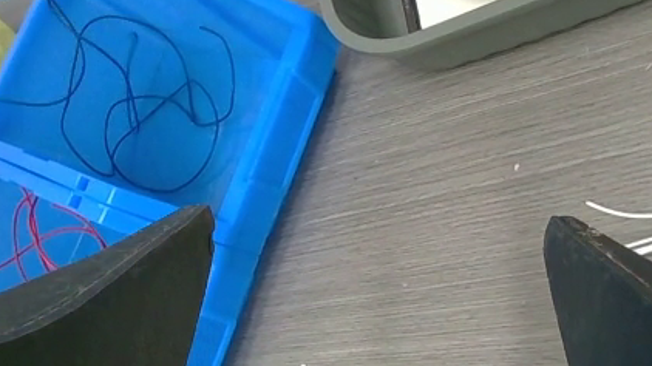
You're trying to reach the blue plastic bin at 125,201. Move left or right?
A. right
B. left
B.
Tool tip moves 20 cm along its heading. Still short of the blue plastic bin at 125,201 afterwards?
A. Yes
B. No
B.
